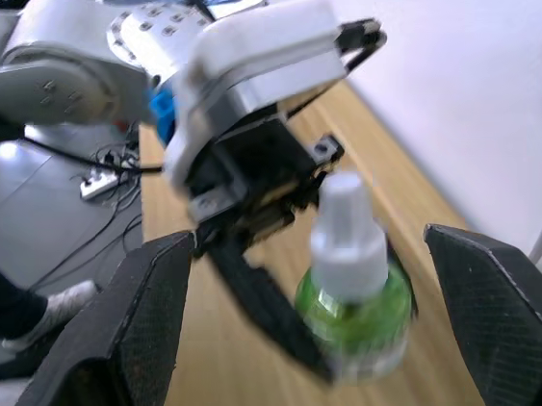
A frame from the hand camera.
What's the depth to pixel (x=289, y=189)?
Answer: ~15.7 centimeters
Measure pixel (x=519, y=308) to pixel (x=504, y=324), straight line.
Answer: ~0.5 centimeters
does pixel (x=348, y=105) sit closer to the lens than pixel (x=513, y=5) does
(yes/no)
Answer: No
